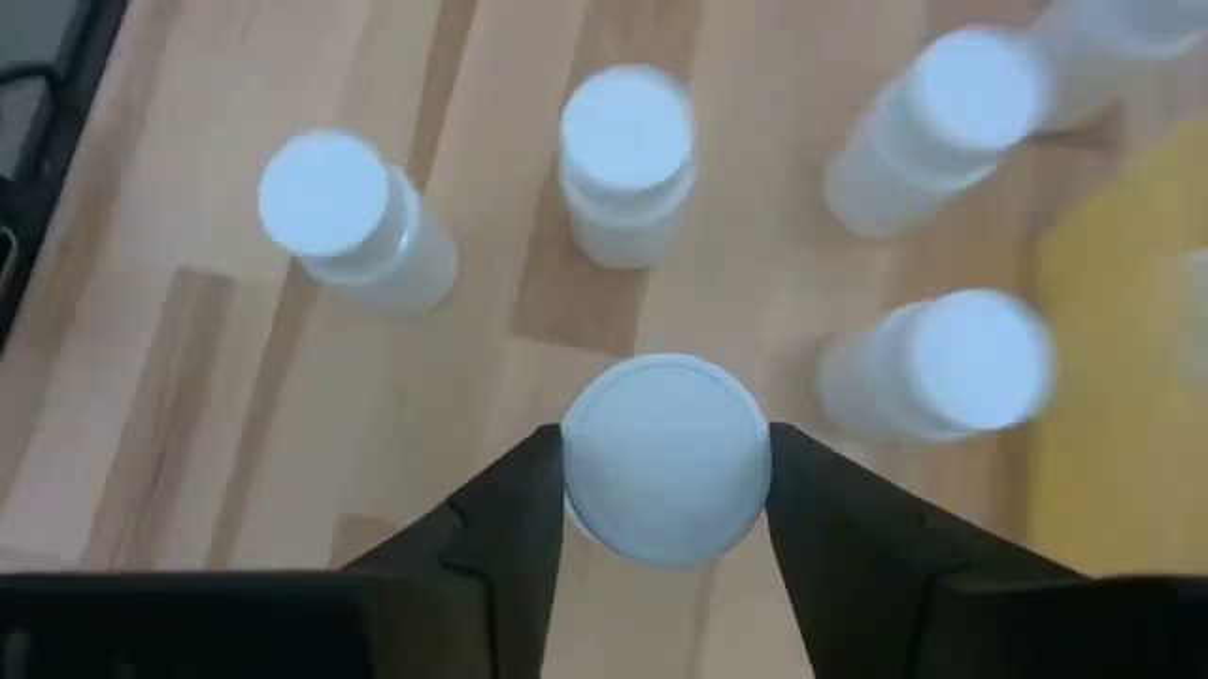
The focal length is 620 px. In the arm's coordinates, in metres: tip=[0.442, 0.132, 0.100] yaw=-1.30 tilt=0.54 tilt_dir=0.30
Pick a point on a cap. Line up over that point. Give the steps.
Cap: at (665, 425)
Where the gripper would land: (666, 447)
Error right in the picture ≈ -0.001 m
Error up in the picture ≈ 0.004 m
Picture right, in the arm's axes = (cos(yaw), sin(yaw)) = (cos(-1.30), sin(-1.30)) = (0.267, -0.964)
Picture up, in the arm's axes = (-sin(yaw), cos(yaw)) = (0.964, 0.267)
Move = error right · picture right + error up · picture up = -0.001 · (0.267, -0.964) + 0.004 · (0.964, 0.267) = (0.004, 0.002) m
Target = tip + move = (0.442, 0.132) + (0.004, 0.002) = (0.446, 0.134) m
Length of the move = √(0.004² + 0.002²) = 0.004 m
Already lined up (within 0.02 m)? 0.004 < 0.02, so yes
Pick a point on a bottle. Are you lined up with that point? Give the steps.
Bottle: at (346, 217)
Where the gripper would land: (666, 447)
Error right in the picture ≈ -0.079 m
Error up in the picture ≈ 0.059 m
Picture right, in the arm's axes = (cos(yaw), sin(yaw)) = (cos(-1.30), sin(-1.30)) = (0.267, -0.964)
Picture up, in the arm's axes = (-sin(yaw), cos(yaw)) = (0.964, 0.267)
Move = error right · picture right + error up · picture up = -0.079 · (0.267, -0.964) + 0.059 · (0.964, 0.267) = (0.036, 0.092) m
Target = tip + move = (0.442, 0.132) + (0.036, 0.092) = (0.478, 0.224) m
Length of the move = √(0.036² + 0.092²) = 0.099 m
Lined up (within 0.02 m)? 0.099 ≥ 0.02, so no
